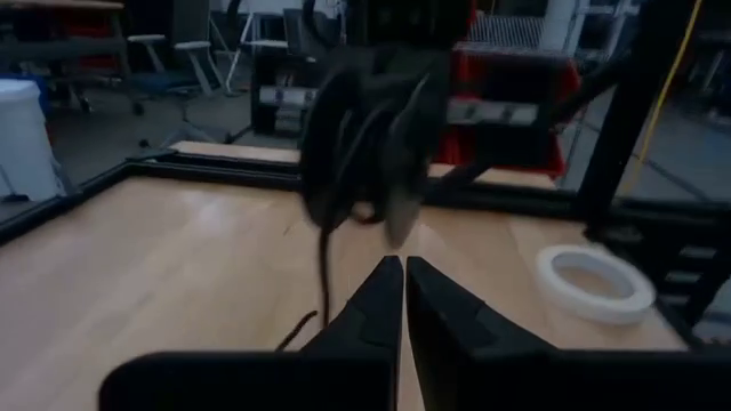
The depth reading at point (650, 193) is 2.66 meters.
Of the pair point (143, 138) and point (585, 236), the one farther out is point (143, 138).
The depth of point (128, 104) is 3.91 meters.
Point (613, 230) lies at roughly 0.52 meters from the camera.
